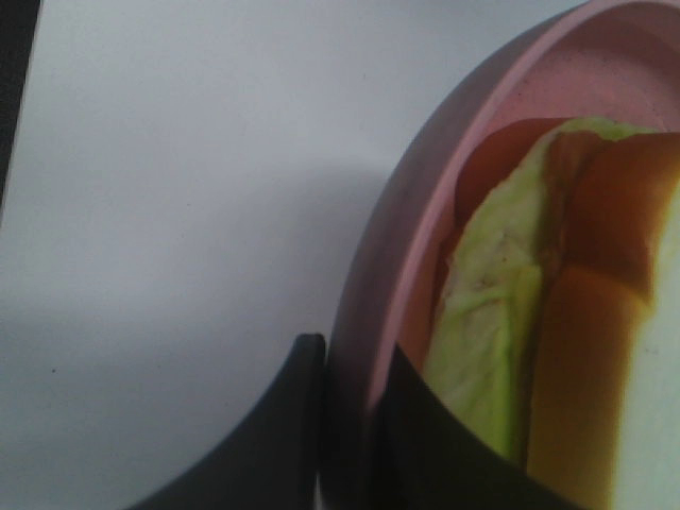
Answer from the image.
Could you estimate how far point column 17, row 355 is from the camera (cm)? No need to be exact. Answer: 22 cm
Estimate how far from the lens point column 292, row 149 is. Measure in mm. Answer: 279 mm
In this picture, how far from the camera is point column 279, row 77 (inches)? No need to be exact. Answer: 11 in
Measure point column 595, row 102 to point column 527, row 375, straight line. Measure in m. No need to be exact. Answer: 0.09 m
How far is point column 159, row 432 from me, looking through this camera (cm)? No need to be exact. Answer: 26 cm
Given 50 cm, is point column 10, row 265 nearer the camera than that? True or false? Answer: true
